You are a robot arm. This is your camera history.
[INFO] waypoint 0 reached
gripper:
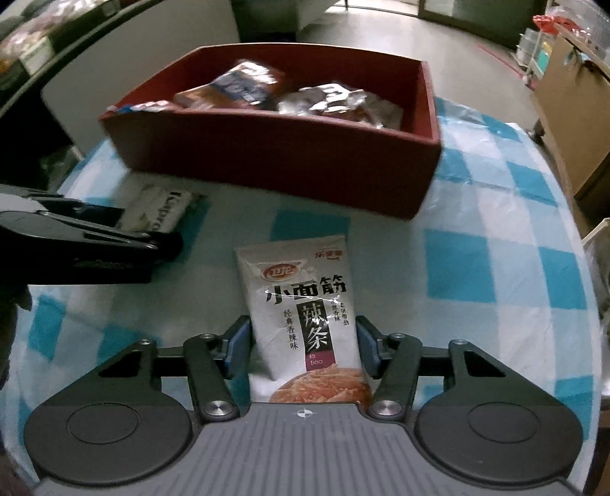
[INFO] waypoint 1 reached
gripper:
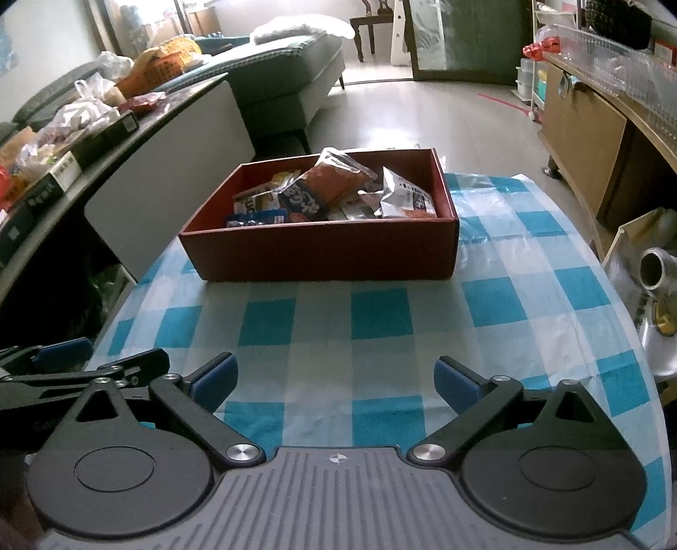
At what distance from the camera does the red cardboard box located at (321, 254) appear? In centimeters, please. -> 29.9
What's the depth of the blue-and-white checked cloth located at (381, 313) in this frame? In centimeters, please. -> 28.7
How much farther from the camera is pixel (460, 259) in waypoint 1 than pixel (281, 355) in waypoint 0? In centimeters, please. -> 19.5
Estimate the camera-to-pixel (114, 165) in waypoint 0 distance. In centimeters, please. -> 25.9
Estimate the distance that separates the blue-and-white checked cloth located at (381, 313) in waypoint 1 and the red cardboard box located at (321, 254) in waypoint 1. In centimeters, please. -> 8.0
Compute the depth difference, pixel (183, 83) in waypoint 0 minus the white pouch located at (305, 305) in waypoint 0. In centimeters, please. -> 14.4
